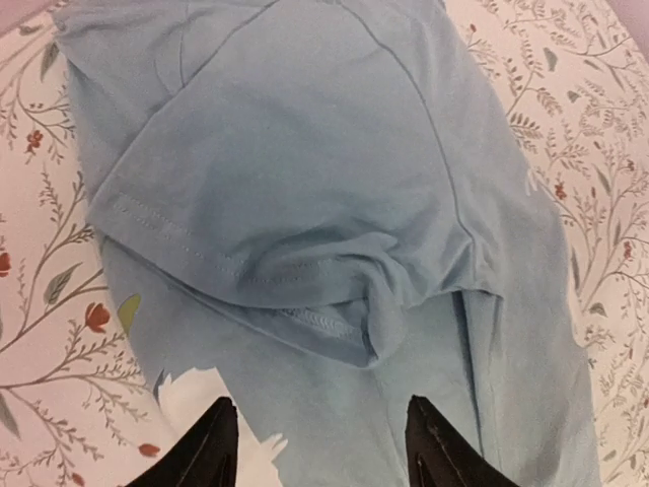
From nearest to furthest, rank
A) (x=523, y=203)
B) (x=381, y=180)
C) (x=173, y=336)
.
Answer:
(x=173, y=336), (x=381, y=180), (x=523, y=203)

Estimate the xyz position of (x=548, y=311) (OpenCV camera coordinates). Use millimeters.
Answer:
(151, 49, 194)

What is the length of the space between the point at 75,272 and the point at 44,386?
2.71 inches

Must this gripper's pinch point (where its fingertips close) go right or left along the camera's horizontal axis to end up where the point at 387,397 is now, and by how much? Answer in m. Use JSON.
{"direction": "right", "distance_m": 0.035}

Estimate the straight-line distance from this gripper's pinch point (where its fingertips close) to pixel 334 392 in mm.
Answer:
76

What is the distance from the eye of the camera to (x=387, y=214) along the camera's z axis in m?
0.174

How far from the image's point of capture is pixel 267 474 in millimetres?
152

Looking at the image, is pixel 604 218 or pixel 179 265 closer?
pixel 179 265

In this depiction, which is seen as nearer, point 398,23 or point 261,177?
point 261,177

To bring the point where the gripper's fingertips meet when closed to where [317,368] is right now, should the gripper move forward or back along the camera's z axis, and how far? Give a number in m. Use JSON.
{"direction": "forward", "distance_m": 0.071}

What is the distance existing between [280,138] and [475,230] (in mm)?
123

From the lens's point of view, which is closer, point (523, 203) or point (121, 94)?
point (121, 94)

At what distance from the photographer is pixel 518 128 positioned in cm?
21.1

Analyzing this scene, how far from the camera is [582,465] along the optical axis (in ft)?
0.620

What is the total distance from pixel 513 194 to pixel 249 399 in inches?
7.84

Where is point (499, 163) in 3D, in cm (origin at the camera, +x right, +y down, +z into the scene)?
(11.6, -4.9, 20.2)

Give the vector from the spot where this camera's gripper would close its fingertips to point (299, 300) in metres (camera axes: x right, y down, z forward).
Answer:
(-0.010, -0.023, 0.067)

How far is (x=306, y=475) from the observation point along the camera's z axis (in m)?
0.156

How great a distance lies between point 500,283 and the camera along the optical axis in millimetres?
189

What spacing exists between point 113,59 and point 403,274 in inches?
8.24

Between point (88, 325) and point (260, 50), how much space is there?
180mm

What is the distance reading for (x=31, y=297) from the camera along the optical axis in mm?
141

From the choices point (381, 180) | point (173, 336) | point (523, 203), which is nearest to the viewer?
point (173, 336)

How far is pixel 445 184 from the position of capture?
0.629 ft

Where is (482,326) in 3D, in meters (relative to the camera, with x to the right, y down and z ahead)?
(0.094, 0.051, 0.183)

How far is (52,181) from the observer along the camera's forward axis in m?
0.151

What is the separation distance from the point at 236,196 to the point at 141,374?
0.338ft
